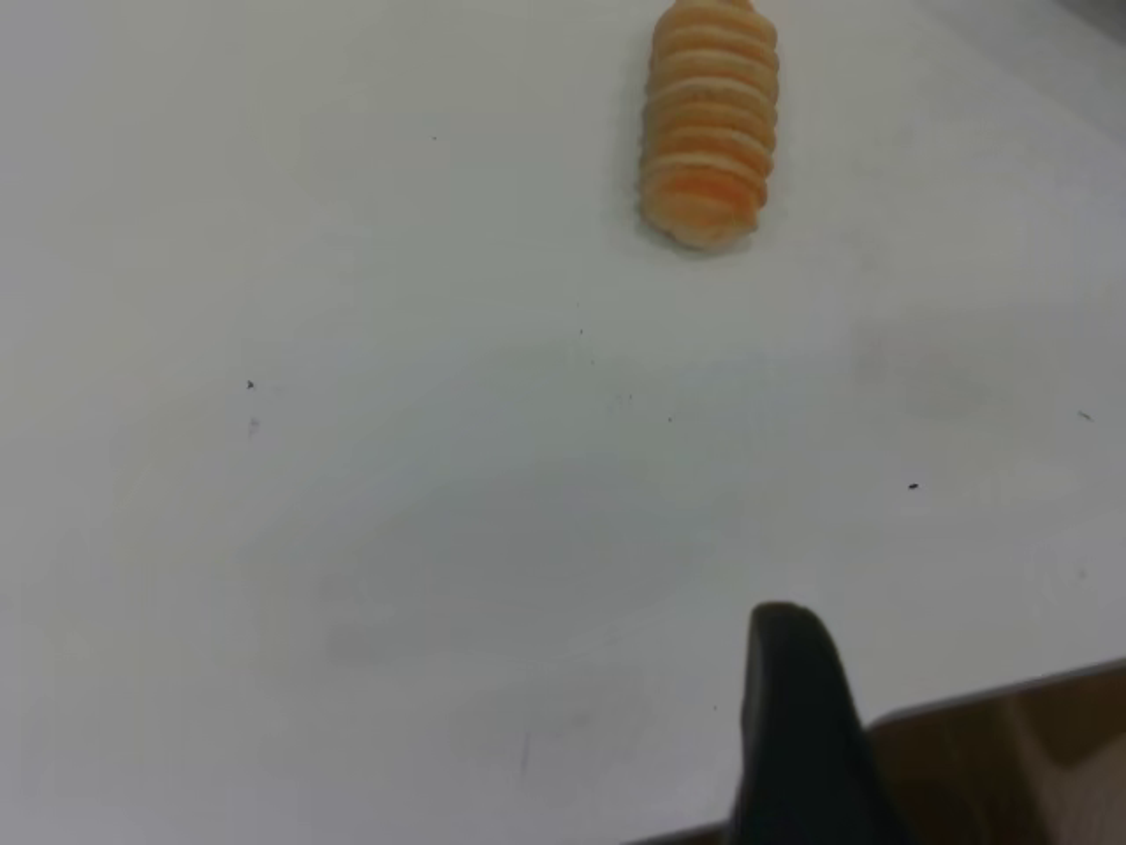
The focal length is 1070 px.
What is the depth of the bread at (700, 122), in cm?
51.8
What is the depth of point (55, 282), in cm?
52.4
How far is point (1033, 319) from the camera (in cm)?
49.8
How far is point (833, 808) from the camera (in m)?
0.086
